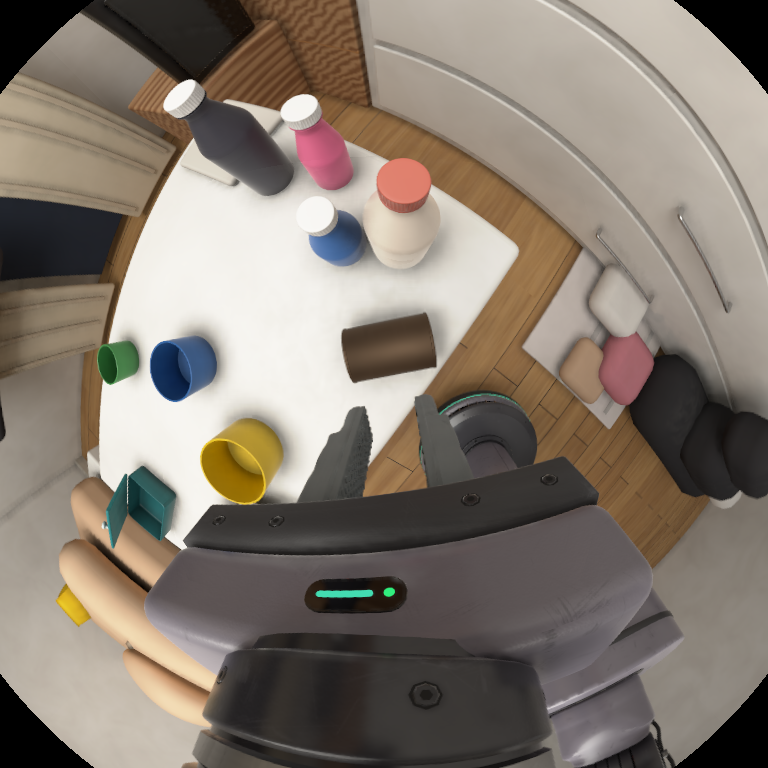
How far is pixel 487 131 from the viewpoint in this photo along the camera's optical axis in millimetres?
645

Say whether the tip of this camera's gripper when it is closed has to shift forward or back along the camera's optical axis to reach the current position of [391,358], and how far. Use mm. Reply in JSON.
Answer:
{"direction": "forward", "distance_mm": 129}

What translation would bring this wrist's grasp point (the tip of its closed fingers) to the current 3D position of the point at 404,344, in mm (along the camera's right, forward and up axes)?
(16, 124, 64)

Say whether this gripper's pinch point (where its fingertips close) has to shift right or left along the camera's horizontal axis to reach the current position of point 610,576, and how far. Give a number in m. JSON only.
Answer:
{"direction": "right", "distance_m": 0.032}

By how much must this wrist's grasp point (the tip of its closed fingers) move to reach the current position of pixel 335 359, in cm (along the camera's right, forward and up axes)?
(-7.1, 19.9, 5.5)

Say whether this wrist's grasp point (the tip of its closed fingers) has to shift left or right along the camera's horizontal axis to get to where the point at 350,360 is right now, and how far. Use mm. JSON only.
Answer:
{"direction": "left", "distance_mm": 42}

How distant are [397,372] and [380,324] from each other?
0.058m

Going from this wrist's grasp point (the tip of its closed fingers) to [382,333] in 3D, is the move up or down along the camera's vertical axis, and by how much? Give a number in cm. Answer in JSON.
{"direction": "up", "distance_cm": 7.7}

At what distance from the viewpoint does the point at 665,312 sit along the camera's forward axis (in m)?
0.764

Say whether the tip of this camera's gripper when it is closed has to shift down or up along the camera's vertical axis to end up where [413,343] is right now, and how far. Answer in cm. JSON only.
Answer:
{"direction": "up", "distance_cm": 6.5}

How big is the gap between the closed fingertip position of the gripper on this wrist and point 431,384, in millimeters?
964

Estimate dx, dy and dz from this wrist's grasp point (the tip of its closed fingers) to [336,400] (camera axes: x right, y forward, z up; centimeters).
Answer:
(-7.2, 21.5, -0.1)

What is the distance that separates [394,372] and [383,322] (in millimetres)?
59

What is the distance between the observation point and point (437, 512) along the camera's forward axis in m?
0.062

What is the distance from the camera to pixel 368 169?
310 millimetres

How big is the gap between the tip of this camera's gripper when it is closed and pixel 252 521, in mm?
124

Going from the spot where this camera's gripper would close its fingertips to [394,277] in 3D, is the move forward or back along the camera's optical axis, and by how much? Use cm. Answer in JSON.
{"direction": "forward", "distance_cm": 16.7}

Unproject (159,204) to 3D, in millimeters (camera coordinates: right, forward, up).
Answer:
(-382, 320, 305)

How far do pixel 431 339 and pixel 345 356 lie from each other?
3.74 inches

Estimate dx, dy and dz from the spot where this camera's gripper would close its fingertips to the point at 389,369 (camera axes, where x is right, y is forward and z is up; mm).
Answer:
(0, 139, 38)
